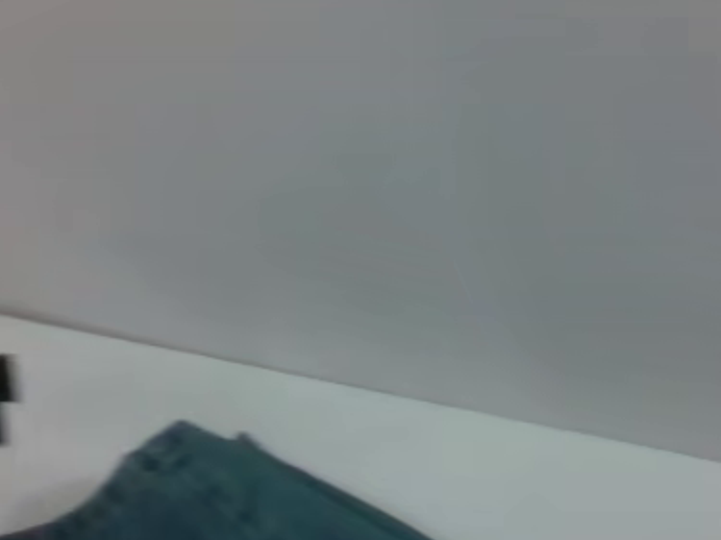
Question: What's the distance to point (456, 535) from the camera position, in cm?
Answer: 49.4 centimeters

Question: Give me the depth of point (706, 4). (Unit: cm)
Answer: 35.6 centimeters

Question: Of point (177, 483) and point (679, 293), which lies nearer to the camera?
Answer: Point (679, 293)

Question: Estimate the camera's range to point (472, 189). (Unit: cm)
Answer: 46.3 centimeters

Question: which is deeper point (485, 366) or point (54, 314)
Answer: Point (54, 314)

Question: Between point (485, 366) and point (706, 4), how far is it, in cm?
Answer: 22.0 centimeters

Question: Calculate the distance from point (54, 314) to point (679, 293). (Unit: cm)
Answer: 44.4 centimeters

